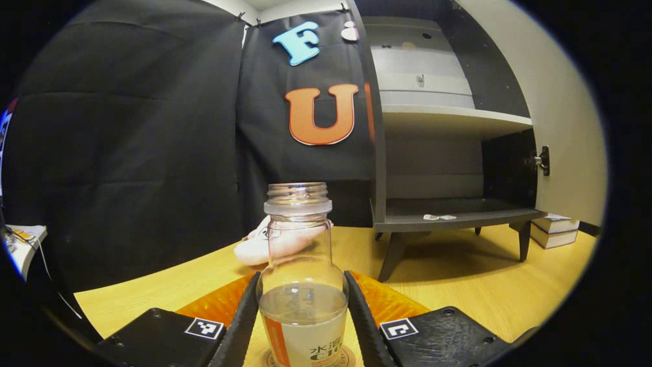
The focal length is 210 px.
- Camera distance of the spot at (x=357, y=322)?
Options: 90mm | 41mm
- 90mm
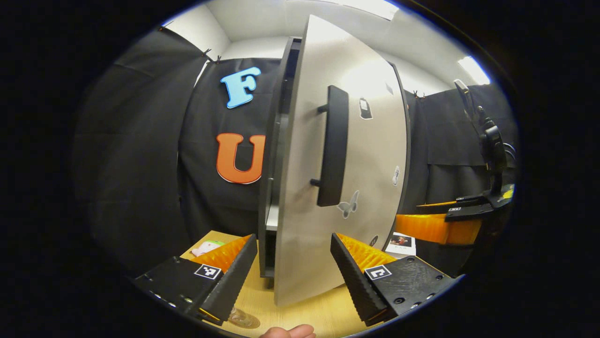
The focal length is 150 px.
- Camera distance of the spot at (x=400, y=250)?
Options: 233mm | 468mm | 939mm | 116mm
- 468mm
